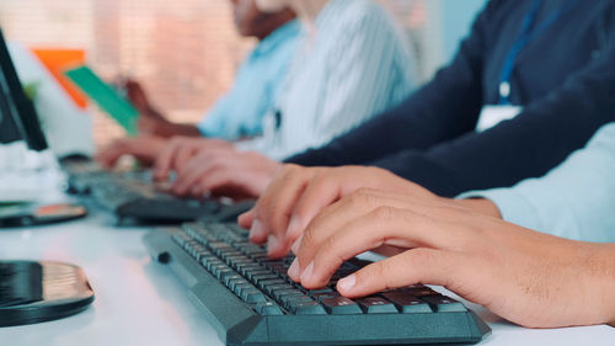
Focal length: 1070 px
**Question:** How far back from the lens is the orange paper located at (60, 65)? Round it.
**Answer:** Around 202cm.

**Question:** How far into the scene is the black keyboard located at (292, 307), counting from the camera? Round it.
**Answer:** It's roughly 74cm from the lens.

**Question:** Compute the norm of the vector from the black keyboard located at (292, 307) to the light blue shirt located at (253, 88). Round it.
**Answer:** ~165cm

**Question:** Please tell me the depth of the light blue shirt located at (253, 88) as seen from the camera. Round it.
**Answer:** Somewhere near 236cm.

